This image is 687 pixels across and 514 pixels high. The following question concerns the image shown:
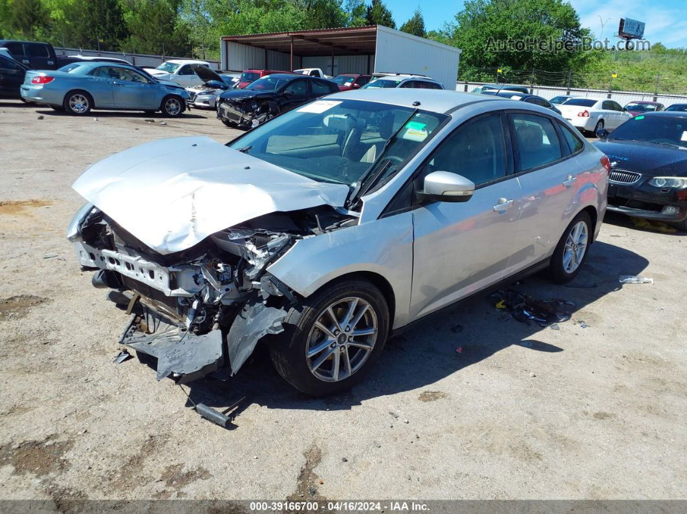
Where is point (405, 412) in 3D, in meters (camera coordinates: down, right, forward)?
(0.96, 0.38, 3.26)

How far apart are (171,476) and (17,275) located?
10.0 ft

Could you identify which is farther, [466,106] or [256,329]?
[466,106]

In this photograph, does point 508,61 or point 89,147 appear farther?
point 508,61

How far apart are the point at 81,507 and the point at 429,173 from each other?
2.72 m

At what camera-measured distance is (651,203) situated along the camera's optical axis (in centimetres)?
756

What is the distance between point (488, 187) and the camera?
402 cm

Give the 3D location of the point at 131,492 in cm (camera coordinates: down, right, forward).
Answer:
(112, -101, 252)

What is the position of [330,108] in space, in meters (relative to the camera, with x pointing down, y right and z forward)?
(-1.24, -0.11, 4.44)

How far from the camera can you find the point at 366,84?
2006 cm

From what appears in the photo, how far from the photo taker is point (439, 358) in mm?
3949

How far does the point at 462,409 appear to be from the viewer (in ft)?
11.0

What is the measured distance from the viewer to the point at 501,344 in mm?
4234

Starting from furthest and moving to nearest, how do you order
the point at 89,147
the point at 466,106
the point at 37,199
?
the point at 89,147
the point at 37,199
the point at 466,106

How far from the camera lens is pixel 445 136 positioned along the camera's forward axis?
12.3ft

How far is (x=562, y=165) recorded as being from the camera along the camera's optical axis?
486 centimetres

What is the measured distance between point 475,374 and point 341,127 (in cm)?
216

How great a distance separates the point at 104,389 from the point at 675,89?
152 ft

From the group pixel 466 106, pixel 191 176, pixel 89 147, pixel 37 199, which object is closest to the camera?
pixel 191 176

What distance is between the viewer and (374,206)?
10.8ft

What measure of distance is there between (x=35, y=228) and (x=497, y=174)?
194 inches

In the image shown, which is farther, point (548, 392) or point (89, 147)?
point (89, 147)

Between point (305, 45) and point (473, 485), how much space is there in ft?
122
